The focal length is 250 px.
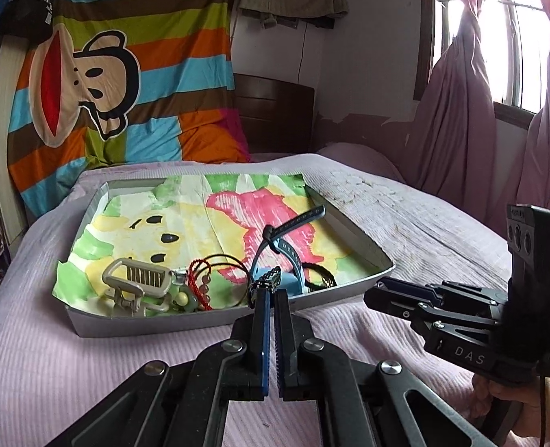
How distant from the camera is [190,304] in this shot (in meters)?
0.19

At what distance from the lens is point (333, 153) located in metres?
1.25

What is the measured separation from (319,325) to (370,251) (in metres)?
0.16

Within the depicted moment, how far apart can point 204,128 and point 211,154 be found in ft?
0.63

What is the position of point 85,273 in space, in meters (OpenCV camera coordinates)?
(-0.180, 0.046, 0.185)

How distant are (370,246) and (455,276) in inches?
5.56

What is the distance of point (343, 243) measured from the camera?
363 millimetres

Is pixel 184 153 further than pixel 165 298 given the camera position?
Yes

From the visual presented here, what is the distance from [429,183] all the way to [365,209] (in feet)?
2.60

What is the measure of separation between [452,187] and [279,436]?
1116 mm

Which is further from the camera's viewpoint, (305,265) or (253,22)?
(253,22)

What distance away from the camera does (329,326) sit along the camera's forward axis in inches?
8.32

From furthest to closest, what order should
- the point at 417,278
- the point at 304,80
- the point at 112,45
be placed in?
the point at 304,80
the point at 112,45
the point at 417,278

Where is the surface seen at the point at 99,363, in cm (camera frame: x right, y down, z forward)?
(-12.9, 10.2, 12.8)

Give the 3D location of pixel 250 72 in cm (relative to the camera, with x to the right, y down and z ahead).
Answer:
(-16.2, -102.3, 146.7)

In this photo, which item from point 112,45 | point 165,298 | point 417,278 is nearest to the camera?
point 165,298

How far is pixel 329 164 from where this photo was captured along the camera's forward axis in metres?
0.57

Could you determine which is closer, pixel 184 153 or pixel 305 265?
pixel 305 265

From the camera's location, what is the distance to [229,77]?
133.9 centimetres

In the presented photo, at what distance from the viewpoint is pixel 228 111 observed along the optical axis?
1364mm

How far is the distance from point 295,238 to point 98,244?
10.10 inches

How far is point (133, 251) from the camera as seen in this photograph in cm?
24.9

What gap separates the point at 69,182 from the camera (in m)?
0.82
